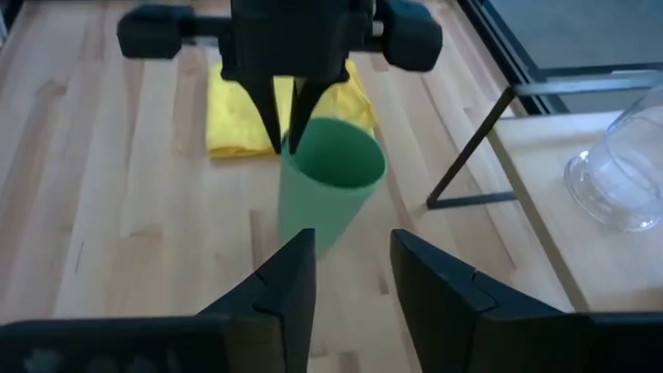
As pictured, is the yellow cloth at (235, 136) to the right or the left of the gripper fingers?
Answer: left
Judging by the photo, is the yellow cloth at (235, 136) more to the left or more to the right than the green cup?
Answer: left
